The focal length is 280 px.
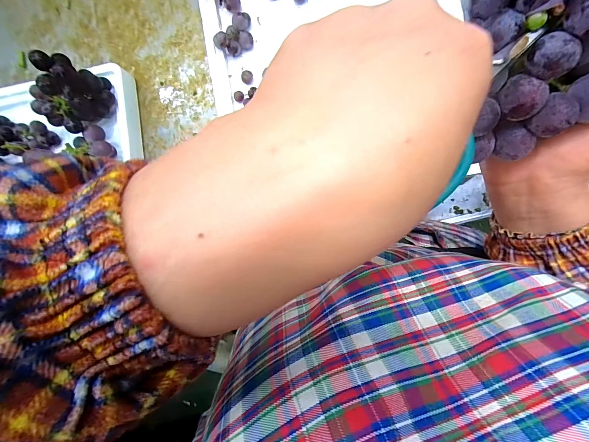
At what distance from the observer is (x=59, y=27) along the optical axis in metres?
0.524

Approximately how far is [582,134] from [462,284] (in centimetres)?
11.7

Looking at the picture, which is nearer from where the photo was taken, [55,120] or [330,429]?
[330,429]

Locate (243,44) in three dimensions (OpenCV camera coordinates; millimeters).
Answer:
(-80, -280, 451)

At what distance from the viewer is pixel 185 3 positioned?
1.621 feet

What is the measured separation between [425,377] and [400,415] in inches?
1.06

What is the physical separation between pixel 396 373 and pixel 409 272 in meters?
0.067

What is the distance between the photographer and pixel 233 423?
0.506 ft

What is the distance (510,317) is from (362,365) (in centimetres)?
9.1

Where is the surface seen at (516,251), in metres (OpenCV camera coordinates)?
(0.194, 0.027, 0.240)

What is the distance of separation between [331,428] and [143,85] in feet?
1.885

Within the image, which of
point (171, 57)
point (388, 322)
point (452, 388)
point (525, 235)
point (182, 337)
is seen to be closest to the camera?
point (182, 337)

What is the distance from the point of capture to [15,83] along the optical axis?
1.720ft

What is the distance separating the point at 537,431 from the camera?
121 millimetres

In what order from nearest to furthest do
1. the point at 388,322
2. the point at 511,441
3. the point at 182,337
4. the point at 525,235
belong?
the point at 182,337 → the point at 511,441 → the point at 388,322 → the point at 525,235

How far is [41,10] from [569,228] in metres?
0.851

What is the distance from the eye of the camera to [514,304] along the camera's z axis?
16.6cm

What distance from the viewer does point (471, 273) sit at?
0.186 metres

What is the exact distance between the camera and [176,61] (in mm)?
497

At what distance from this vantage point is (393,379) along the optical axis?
0.144 m

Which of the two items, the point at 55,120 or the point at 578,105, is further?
the point at 55,120

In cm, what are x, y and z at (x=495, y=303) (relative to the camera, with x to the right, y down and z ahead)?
(12.4, 5.1, 17.0)

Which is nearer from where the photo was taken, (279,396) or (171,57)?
(279,396)
